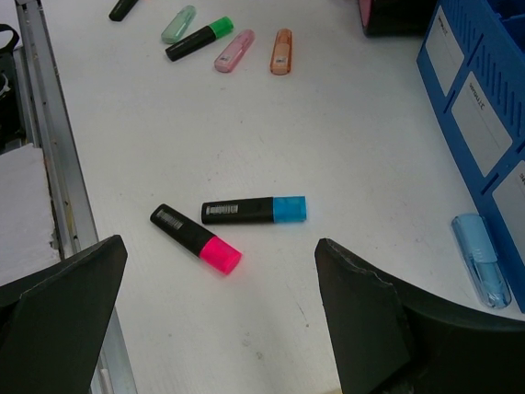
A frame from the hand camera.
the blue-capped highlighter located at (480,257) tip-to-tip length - 8.4 cm
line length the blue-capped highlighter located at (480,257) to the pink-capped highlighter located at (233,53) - 37.6 cm
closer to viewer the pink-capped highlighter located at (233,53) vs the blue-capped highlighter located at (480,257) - the blue-capped highlighter
